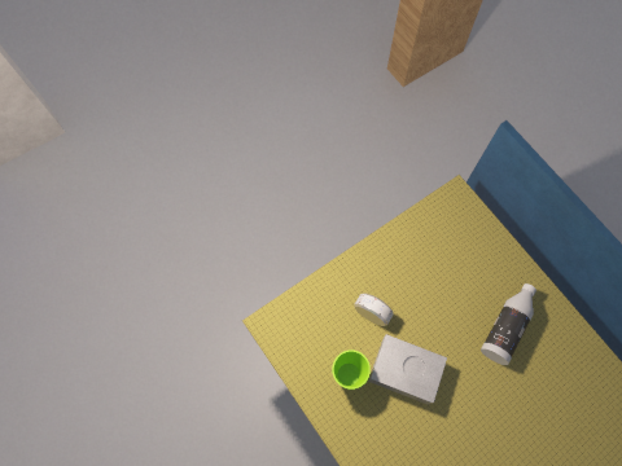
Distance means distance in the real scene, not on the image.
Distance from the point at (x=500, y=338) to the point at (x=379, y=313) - 11 inches
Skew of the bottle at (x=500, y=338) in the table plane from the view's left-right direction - 56°
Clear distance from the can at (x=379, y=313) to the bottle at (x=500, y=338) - 8 inches
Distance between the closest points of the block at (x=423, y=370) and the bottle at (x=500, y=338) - 3 inches
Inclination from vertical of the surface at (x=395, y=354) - 90°
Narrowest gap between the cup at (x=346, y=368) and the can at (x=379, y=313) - 4 inches
